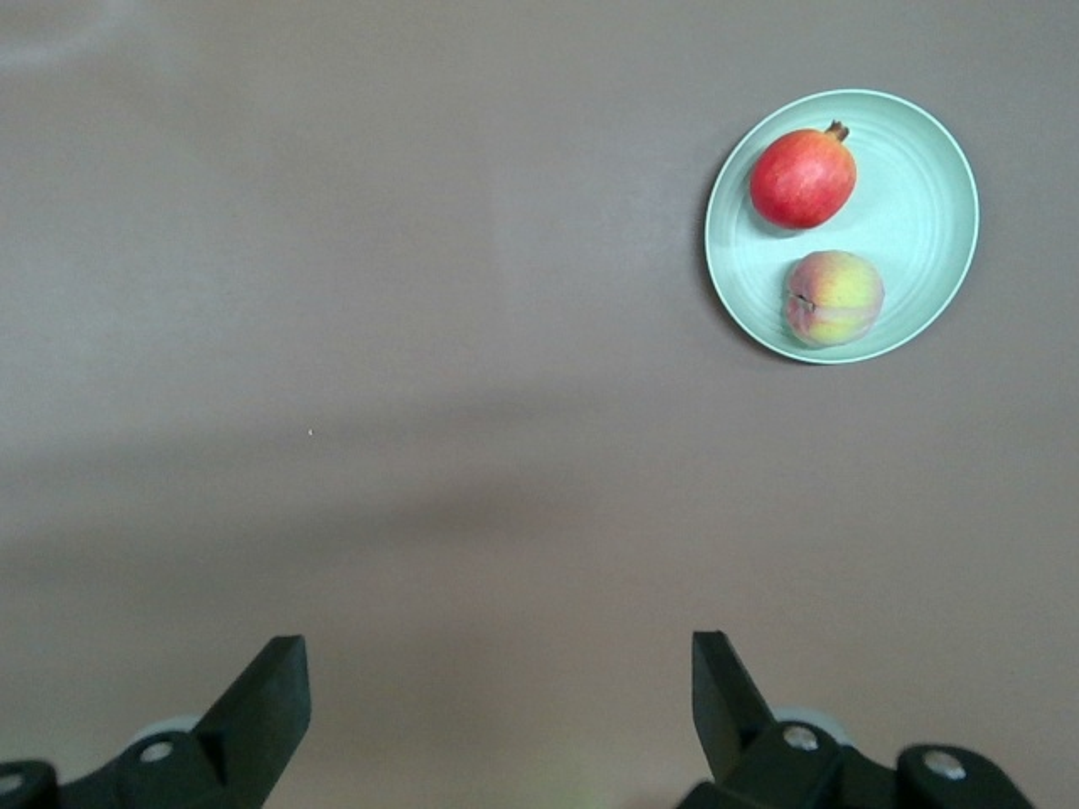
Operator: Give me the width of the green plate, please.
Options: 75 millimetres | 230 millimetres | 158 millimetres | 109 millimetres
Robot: 230 millimetres
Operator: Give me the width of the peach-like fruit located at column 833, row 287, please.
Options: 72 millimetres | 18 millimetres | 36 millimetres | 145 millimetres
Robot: 72 millimetres
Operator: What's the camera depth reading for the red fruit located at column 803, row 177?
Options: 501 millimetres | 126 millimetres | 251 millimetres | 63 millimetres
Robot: 501 millimetres
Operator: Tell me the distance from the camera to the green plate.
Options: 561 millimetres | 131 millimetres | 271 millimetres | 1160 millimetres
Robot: 561 millimetres
